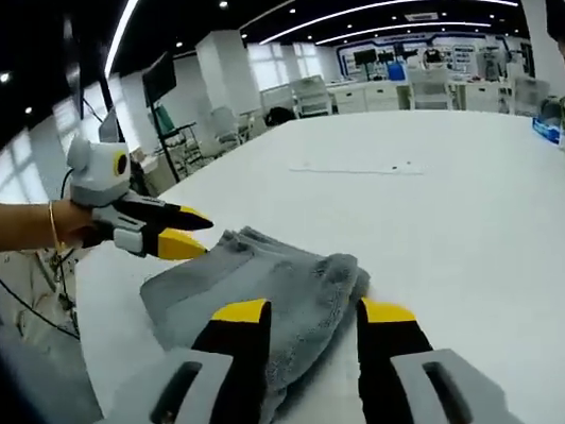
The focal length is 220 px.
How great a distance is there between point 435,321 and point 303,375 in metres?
0.119

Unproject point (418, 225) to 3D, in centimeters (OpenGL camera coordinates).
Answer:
(16.8, -1.9, -24.3)

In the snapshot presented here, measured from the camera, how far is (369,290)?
197 mm

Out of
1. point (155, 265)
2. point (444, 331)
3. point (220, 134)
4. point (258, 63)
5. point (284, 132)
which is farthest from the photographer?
point (258, 63)

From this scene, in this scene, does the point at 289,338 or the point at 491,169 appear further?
the point at 491,169

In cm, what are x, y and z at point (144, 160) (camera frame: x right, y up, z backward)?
(-170.2, 59.1, -234.2)

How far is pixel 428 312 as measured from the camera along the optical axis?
0.152 metres

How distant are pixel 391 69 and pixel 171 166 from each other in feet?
10.318

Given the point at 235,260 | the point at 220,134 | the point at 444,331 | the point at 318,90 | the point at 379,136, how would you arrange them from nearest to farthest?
the point at 444,331, the point at 235,260, the point at 379,136, the point at 318,90, the point at 220,134

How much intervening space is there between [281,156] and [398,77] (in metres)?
3.059

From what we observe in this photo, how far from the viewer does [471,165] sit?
1.002 ft

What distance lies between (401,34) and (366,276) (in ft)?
23.650

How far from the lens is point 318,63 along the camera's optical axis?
552.2cm

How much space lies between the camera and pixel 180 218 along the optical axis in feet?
0.817

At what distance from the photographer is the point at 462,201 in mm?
243

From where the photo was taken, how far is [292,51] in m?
5.395

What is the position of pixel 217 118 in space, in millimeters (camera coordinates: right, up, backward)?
(-1097, 1503, -3358)

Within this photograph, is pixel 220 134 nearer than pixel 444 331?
No

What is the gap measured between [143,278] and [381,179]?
450 millimetres

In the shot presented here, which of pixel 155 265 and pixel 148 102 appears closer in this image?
pixel 155 265

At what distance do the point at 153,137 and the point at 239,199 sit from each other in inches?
184.31

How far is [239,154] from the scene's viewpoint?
2.660ft

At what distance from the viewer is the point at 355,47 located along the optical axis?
506.9 cm
